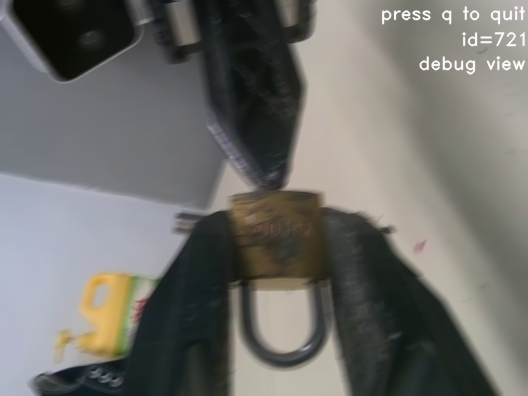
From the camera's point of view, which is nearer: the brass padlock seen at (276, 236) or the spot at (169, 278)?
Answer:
The spot at (169, 278)
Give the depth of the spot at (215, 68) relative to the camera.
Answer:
4.3 inches
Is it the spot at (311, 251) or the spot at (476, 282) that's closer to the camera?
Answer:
The spot at (311, 251)
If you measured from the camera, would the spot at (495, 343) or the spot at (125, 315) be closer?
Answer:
The spot at (495, 343)
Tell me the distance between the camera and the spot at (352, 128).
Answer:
10.9 inches
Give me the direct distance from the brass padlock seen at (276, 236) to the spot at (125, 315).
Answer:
22.3 inches
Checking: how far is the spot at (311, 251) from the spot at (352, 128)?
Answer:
7.9 inches
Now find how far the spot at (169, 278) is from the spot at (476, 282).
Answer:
4.9 inches
